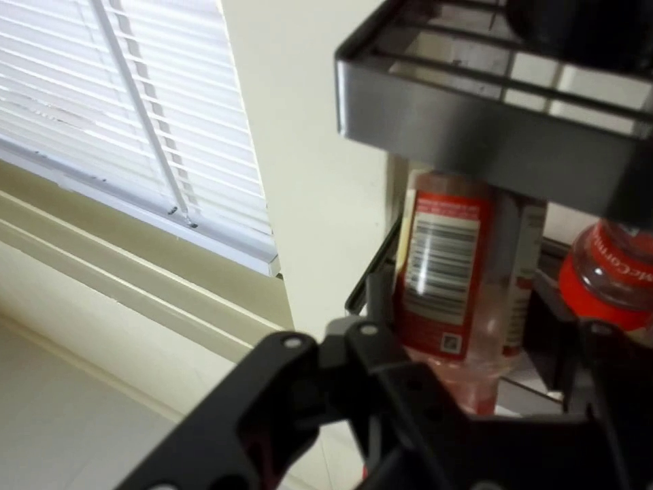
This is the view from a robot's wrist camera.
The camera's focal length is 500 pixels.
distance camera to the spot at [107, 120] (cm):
56.2
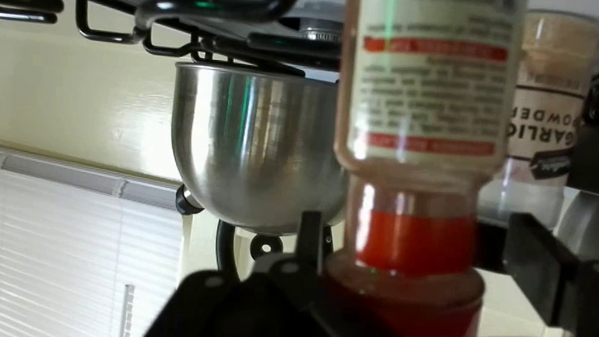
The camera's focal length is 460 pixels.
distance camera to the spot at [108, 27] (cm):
105.8
